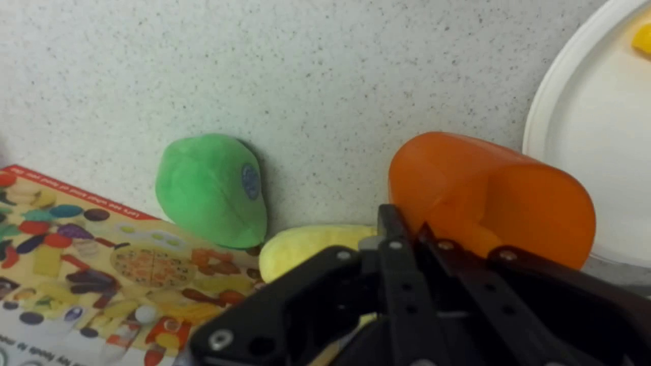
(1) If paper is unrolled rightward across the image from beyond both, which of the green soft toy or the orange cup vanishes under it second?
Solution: The orange cup
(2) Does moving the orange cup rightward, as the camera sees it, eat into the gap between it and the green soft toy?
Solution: No
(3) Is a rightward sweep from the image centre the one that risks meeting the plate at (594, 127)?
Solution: Yes
